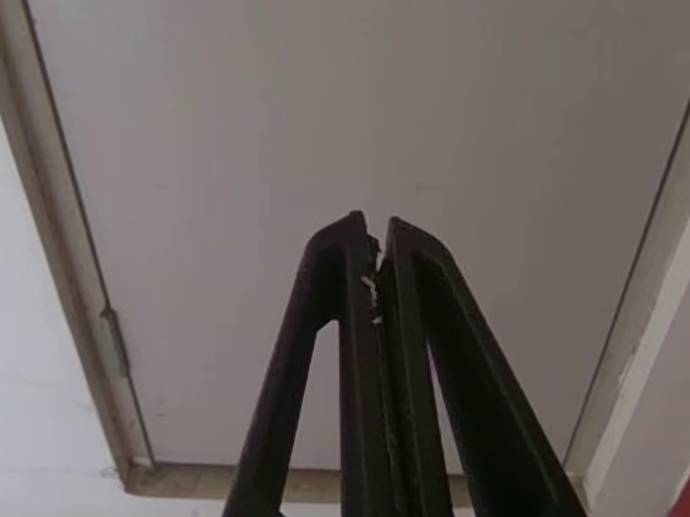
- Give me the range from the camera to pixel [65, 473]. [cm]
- about 107.1 centimeters
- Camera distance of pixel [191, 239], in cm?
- about 82.9 centimeters
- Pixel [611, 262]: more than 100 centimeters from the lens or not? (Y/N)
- N
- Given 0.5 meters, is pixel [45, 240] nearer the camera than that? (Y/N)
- N
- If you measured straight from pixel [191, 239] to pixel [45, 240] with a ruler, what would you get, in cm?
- about 12.8 centimeters
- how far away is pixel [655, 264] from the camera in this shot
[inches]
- about 33.0 inches
